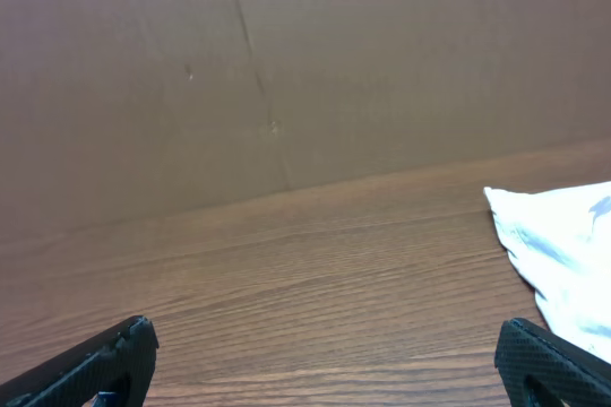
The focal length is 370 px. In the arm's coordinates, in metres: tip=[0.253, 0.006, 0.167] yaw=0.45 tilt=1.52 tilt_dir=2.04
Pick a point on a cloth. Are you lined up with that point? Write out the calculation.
Cloth: at (596, 237)
Spot straight below the gripper: below the image
Gap right in the image ≈ 0.234 m
Gap up in the image ≈ 0.236 m
Image right, in the arm's axes = (cos(yaw), sin(yaw)) = (cos(0.45), sin(0.45)) = (0.900, 0.435)
Image up, in the arm's axes = (-sin(yaw), cos(yaw)) = (-0.435, 0.900)
Move = gap right * image right + gap up * image up = 0.234 * (0.900, 0.435) + 0.236 * (-0.435, 0.900) = (0.108, 0.314) m
New position = tip + move = (0.253, 0.006) + (0.108, 0.314) = (0.361, 0.320) m
Distance to move = sqrt(0.108^2 + 0.314^2) = 0.332 m
Lined up (within 0.02 m)? 0.332 >= 0.02, so no
